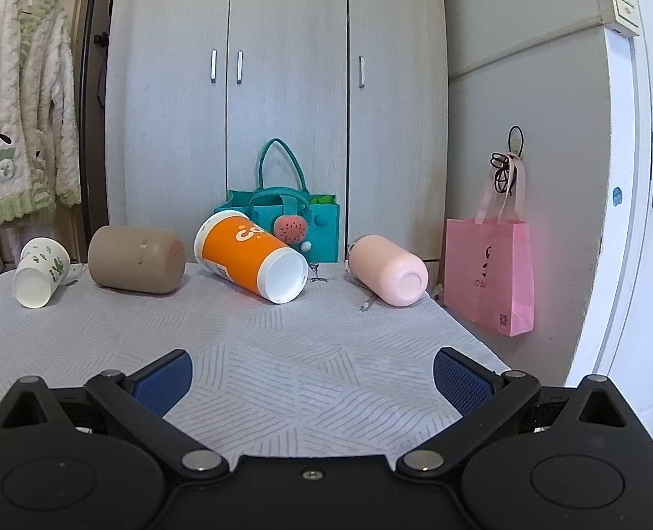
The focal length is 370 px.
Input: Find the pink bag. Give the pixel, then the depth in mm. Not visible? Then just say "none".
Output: x=492, y=271, 846 millimeters
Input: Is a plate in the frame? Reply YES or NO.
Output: NO
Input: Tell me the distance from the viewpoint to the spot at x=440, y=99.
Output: 1095 millimeters
